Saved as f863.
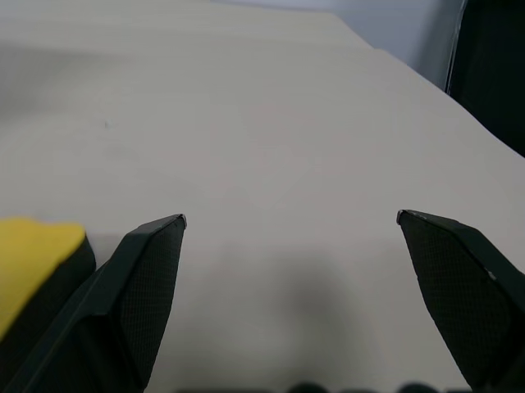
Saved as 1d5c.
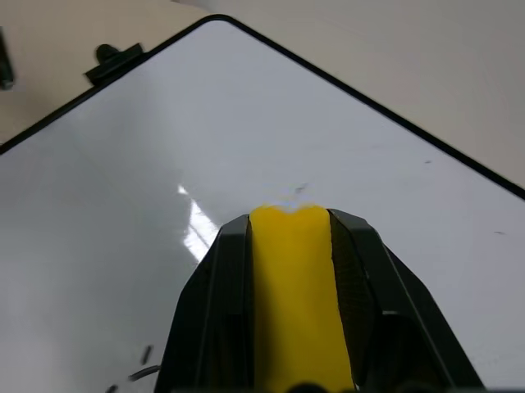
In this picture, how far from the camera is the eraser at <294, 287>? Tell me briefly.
About 8.8 cm.
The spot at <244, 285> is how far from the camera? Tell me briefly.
Depth: 6.6 cm.
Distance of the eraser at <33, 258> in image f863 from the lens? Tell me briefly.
11.0 cm.
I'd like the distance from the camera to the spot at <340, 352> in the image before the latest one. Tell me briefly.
Around 11.3 cm.
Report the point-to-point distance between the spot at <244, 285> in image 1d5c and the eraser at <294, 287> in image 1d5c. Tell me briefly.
2.6 cm or so.
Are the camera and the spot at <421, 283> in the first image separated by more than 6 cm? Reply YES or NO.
YES.
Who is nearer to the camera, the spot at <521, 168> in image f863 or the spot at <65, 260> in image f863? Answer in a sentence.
The spot at <65, 260> in image f863 is closer.
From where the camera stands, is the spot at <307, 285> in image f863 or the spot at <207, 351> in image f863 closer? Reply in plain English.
The spot at <207, 351> in image f863, by the look of it.
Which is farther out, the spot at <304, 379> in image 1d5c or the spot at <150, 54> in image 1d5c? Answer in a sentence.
The spot at <150, 54> in image 1d5c lies farther out.
